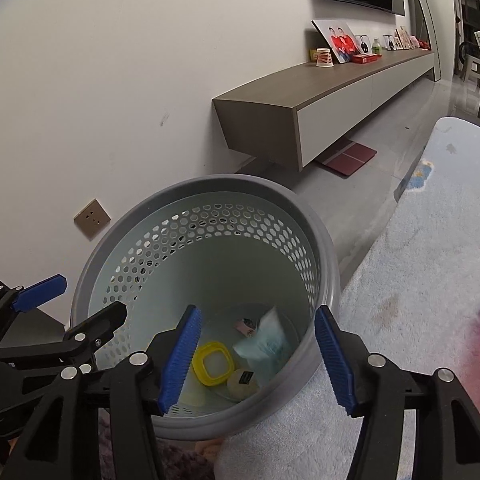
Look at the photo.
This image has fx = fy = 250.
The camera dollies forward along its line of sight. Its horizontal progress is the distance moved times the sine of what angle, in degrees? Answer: 41
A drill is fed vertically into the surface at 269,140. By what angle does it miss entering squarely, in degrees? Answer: 89
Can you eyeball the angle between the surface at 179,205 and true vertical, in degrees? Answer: 7
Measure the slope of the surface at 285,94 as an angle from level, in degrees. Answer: 0
